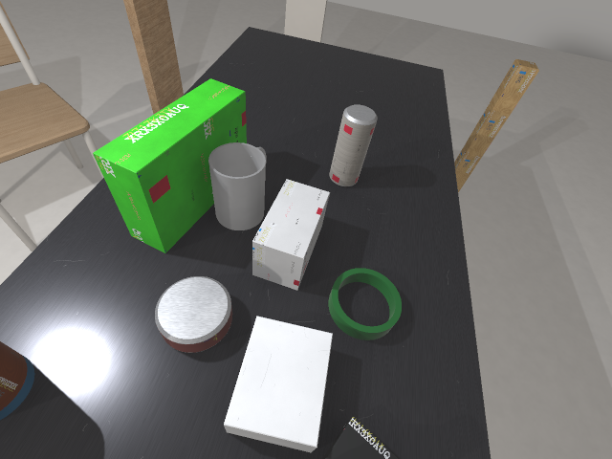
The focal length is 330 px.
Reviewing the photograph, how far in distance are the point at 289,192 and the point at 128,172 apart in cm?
19.5

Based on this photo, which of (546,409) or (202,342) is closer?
(202,342)

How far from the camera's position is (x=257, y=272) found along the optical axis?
17.39 inches

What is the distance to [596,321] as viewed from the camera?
1.522 meters

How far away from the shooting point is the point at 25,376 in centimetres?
32.9

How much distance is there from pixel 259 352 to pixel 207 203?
10.09 inches

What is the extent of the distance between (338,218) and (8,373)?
1.419ft

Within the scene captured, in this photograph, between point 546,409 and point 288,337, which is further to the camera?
point 546,409

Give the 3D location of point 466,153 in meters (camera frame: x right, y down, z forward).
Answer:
(0.863, -0.409, 1.764)

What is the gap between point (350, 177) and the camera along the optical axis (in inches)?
22.39

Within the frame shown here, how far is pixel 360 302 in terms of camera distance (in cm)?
44.6

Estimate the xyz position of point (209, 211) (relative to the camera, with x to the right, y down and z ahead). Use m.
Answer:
(-0.151, -0.028, 0.515)

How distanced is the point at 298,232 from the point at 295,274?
5.5cm

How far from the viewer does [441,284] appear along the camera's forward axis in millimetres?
481

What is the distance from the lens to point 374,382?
1.252ft

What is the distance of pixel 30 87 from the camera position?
137.3cm

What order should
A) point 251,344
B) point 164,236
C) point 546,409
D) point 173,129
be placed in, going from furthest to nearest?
1. point 546,409
2. point 164,236
3. point 173,129
4. point 251,344

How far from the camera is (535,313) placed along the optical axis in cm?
151.2

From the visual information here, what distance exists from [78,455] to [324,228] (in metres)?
0.389

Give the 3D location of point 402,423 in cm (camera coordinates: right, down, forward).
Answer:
(10.5, 21.2, 35.8)

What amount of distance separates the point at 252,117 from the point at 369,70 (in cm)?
41.1

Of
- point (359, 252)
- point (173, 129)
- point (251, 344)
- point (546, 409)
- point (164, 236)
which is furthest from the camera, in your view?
point (546, 409)
